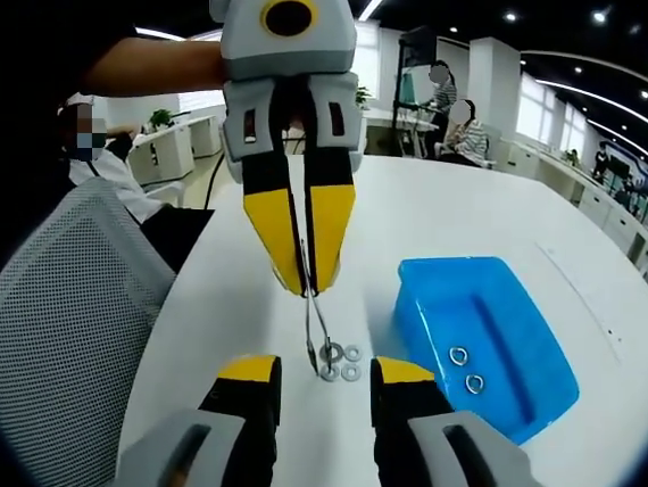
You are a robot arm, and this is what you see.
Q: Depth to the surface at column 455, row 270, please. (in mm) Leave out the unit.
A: 201
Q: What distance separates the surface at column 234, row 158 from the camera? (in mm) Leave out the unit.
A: 107
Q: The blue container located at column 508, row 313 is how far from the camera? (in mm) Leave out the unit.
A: 173
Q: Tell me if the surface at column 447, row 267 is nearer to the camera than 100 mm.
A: no
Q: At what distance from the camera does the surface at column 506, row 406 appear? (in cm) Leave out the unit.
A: 11.8
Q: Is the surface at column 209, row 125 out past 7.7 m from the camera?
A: no
